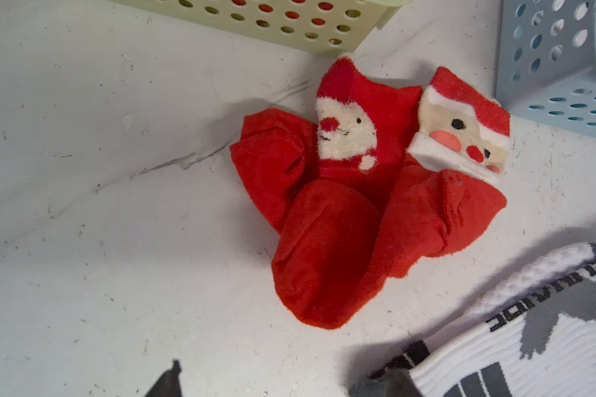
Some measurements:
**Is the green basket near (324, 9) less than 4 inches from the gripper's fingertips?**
no

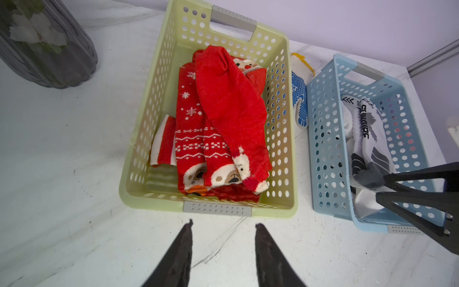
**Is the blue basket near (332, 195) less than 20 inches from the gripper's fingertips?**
yes

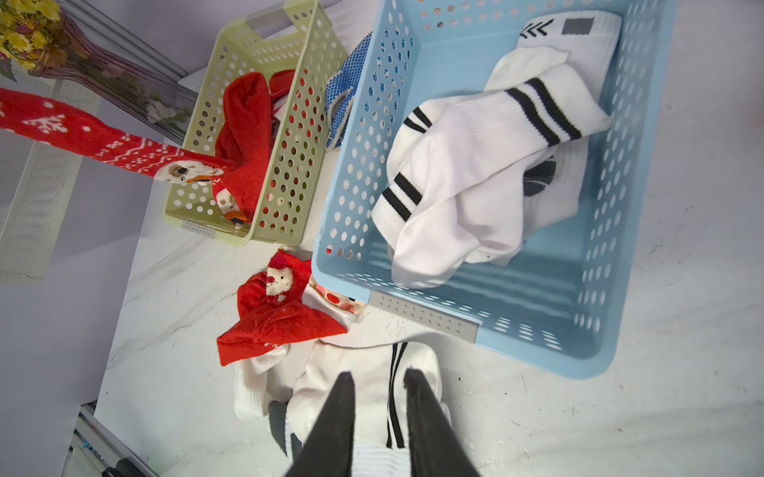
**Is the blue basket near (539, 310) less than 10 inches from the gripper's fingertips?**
yes

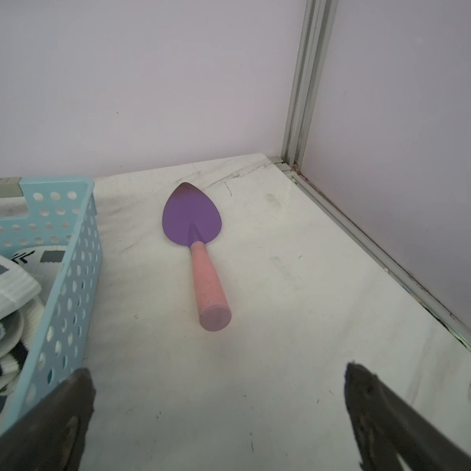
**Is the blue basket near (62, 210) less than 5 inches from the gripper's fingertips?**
no

